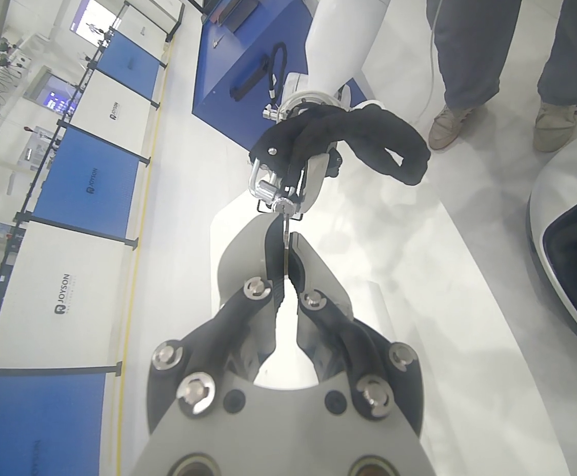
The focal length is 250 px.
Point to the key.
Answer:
(286,230)

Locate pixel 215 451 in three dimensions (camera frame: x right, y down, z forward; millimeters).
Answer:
(-15, 45, 50)

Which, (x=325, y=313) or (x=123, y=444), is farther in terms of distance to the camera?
(x=123, y=444)

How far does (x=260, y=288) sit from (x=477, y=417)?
360 millimetres

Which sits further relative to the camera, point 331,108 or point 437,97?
point 437,97

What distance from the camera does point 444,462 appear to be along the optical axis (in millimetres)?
285

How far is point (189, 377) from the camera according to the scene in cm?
6.3

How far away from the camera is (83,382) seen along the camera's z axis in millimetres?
2255

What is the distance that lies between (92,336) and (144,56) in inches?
201.08

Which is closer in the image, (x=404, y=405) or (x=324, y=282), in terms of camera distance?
(x=404, y=405)

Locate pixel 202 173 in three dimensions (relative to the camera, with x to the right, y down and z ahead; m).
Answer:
(-0.873, -0.657, 2.460)

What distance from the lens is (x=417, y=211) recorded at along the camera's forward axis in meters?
0.392

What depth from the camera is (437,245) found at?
361 mm

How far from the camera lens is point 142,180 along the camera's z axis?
360.0 centimetres

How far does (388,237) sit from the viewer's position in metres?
0.412

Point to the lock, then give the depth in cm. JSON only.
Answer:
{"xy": [267, 187], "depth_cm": 20.5}

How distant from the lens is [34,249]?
92.80 inches

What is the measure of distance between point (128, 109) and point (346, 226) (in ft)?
15.857

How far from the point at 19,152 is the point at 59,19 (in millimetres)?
2952
